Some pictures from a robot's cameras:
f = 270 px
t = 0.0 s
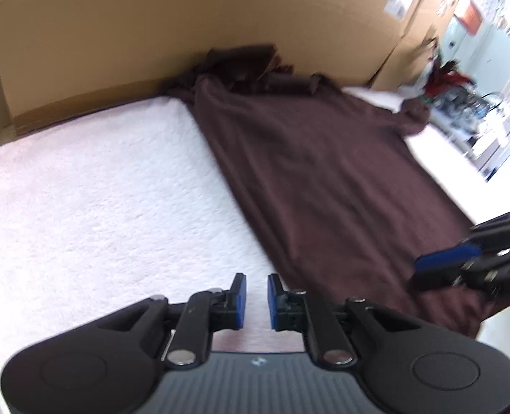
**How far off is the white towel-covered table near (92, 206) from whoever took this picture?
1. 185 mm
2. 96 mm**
1

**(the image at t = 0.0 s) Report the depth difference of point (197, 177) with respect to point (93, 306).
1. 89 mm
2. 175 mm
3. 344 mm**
1

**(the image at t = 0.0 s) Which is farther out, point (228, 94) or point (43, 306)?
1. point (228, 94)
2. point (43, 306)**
1

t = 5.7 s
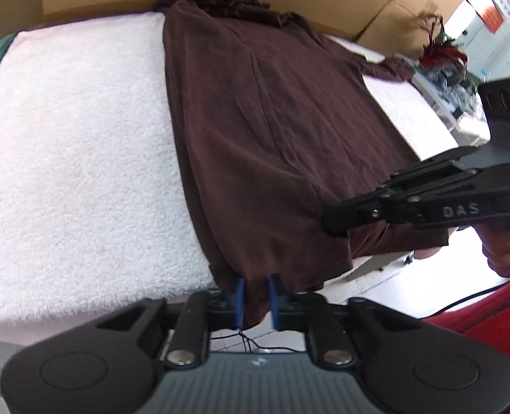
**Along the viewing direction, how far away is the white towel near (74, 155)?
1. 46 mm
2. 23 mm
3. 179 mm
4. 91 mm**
3

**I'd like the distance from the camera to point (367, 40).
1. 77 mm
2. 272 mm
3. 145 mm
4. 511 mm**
4

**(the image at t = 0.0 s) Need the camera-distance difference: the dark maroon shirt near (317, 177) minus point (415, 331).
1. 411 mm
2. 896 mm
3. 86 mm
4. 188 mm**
4

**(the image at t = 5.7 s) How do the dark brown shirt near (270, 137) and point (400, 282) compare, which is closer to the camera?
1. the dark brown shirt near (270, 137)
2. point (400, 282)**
1

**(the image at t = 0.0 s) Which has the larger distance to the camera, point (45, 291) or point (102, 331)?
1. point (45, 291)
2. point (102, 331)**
1

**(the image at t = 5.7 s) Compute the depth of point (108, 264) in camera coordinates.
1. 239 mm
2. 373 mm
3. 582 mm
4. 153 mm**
4

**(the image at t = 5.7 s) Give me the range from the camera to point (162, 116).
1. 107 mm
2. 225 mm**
2

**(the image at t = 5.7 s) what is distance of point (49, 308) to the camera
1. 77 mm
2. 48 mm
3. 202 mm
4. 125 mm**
4

